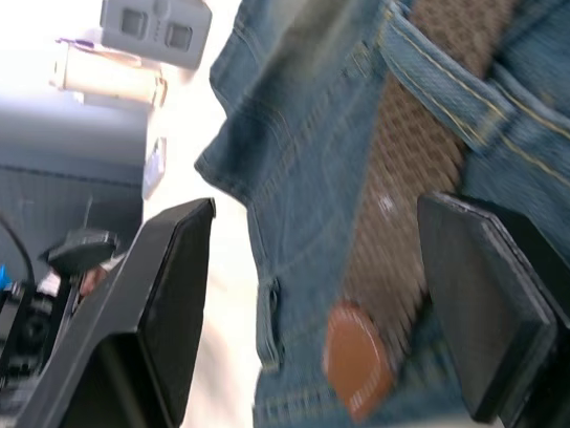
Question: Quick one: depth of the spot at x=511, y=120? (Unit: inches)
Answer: It's 3.8 inches away.

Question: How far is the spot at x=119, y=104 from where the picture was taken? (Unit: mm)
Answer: 845 millimeters, roughly.

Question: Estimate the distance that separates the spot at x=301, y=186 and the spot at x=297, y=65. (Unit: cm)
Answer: Approximately 7.8 centimeters.

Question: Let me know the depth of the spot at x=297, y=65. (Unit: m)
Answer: The camera is 0.253 meters from the spot at x=297, y=65.

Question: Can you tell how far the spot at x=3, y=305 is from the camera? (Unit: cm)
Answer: Estimated at 25.9 centimeters.

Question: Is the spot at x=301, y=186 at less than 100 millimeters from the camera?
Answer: no

